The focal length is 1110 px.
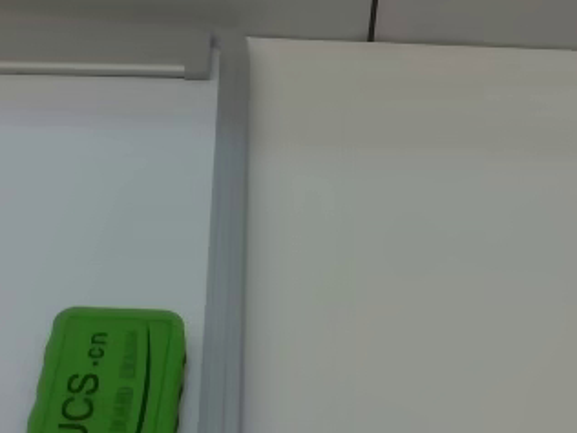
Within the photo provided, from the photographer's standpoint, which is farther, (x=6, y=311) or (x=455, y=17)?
(x=455, y=17)

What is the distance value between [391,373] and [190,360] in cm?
9.0

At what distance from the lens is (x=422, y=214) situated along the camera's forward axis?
57.9 centimetres

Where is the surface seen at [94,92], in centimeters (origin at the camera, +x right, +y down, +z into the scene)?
(-11.1, -7.0, 63.4)

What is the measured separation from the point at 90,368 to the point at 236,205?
0.142 m

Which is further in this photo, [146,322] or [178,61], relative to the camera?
[178,61]

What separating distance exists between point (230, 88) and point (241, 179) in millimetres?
81

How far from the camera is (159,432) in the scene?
1.434 feet

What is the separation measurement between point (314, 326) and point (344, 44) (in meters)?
0.236

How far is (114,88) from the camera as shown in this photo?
2.094ft

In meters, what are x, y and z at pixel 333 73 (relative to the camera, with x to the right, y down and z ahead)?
(0.026, -0.085, 0.669)

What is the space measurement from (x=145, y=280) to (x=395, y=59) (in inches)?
9.42

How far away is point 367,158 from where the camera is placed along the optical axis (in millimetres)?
611

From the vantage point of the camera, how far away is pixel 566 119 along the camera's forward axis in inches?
25.45

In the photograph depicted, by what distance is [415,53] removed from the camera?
688mm

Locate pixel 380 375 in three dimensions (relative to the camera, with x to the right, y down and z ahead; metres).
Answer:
(0.041, 0.071, 0.497)

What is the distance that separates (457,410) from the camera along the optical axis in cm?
48.5

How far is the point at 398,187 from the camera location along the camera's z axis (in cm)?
59.4

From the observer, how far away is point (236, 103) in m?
0.637

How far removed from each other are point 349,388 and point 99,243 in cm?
14.7
